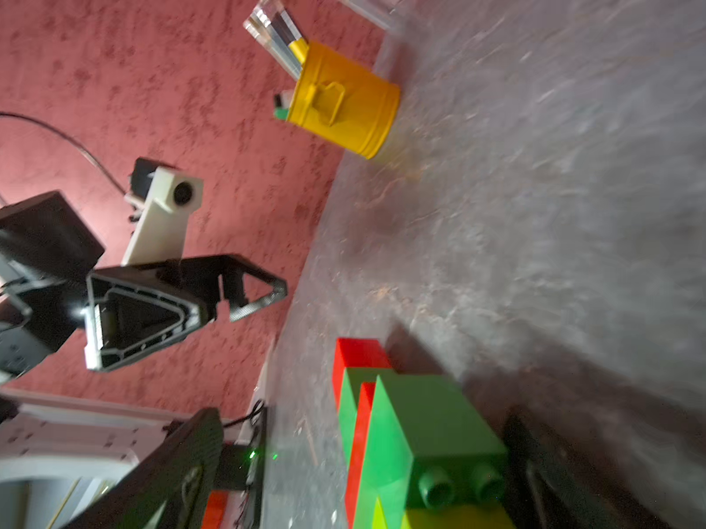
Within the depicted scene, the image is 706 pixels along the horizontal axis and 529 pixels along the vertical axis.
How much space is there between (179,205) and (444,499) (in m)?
0.270

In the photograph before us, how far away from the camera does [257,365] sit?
2.641ft

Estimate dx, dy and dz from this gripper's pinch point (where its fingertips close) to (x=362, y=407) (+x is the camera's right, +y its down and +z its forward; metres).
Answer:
(0.002, 0.012, 0.040)

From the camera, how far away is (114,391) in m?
0.751

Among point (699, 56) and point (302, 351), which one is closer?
point (699, 56)

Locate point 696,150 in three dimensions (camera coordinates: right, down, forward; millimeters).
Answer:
(100, -31, 84)

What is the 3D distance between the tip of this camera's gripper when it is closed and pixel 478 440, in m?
0.036

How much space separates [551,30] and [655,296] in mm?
140

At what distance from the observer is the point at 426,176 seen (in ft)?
0.780

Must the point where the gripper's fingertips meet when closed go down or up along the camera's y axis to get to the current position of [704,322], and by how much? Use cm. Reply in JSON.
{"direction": "up", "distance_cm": 3.5}

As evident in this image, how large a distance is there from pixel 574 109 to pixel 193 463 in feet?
0.603

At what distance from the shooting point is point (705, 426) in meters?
0.070

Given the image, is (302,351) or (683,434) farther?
(302,351)

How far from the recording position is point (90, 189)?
0.595m

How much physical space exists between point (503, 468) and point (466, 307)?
0.252 ft

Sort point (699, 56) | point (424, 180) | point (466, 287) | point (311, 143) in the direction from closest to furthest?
point (699, 56) → point (466, 287) → point (424, 180) → point (311, 143)

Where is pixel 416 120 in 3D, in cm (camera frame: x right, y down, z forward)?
(6.2, -13.2, 28.7)

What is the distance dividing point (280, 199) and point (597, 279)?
64.0 centimetres

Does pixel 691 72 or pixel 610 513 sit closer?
pixel 610 513

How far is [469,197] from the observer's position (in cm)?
17.7

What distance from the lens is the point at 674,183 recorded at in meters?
0.087

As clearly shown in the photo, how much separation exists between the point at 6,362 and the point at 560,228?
0.441m

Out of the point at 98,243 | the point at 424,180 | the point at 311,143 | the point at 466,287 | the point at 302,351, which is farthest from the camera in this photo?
the point at 311,143

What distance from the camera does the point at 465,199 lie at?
18.0 cm

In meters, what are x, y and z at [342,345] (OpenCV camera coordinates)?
(-0.007, 0.052, 0.205)

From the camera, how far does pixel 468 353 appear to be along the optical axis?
14.6 centimetres

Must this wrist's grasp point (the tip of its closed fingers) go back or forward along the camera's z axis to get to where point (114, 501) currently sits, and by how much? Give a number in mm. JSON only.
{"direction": "back", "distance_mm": 34}
